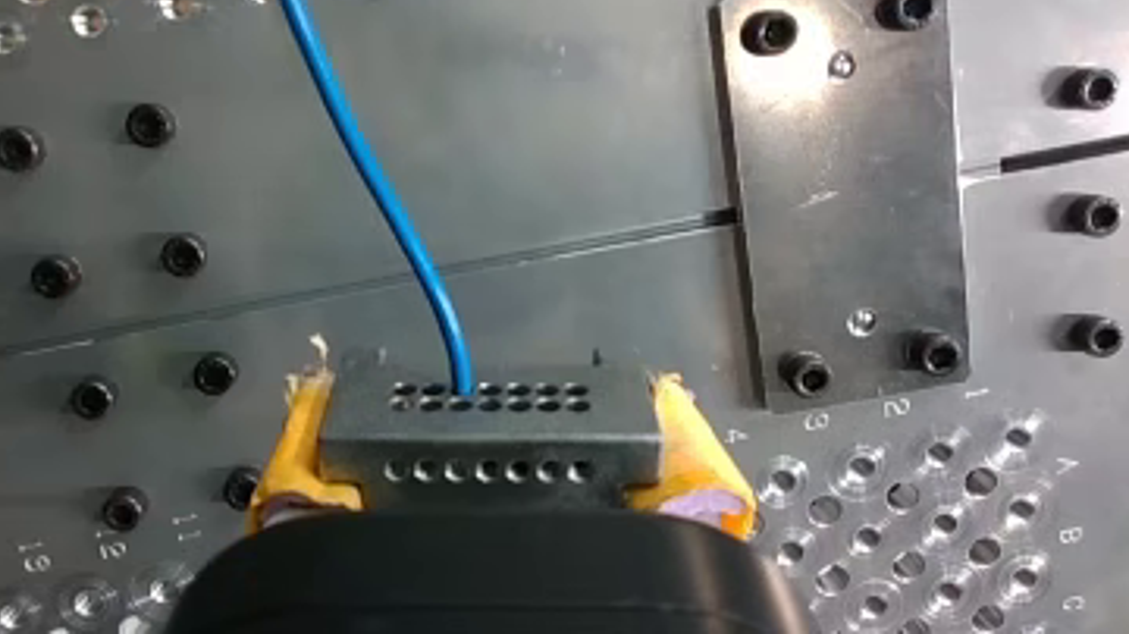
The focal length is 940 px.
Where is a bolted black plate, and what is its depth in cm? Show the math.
Position in the image: (842, 177)
Edge pixels: (732, 197), (957, 174)
Size in the image = sqrt((957 - 732)^2 + (197 - 174)^2) = 226 px
Physical size ≈ 5.1 cm
Depth = focal length * physical size / size in the image = 940 * 5.1 / 226 = 21.2 cm
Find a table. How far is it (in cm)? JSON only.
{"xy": [559, 164], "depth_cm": 22.0}
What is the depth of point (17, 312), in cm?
22.5
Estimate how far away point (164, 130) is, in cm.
21.2
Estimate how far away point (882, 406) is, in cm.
23.6
